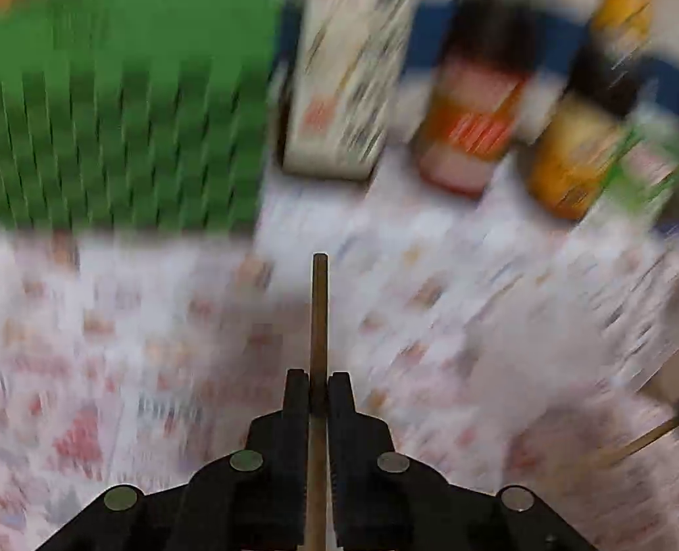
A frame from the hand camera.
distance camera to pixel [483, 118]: 0.242 m
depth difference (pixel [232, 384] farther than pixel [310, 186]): 0.044 m
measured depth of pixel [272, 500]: 0.071 m
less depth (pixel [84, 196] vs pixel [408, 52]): Pixel [84, 196]
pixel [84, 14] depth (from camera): 0.117 m
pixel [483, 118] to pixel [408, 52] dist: 0.067 m
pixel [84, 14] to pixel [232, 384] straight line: 0.273 m
